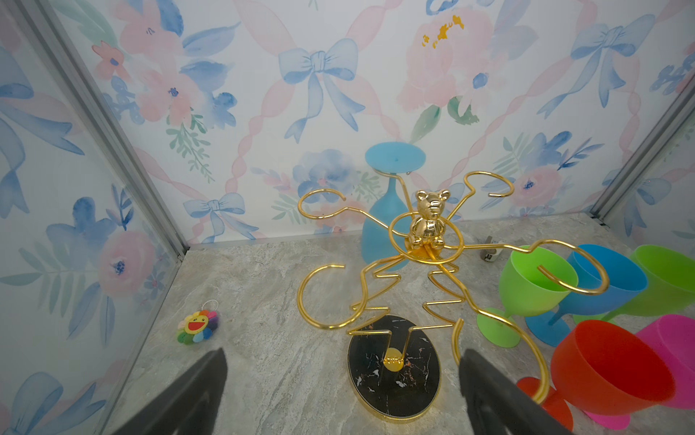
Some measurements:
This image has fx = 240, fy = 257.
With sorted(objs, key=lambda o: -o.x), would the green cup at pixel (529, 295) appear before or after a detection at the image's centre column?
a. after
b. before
b. before
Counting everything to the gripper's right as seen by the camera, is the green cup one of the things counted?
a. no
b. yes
b. yes
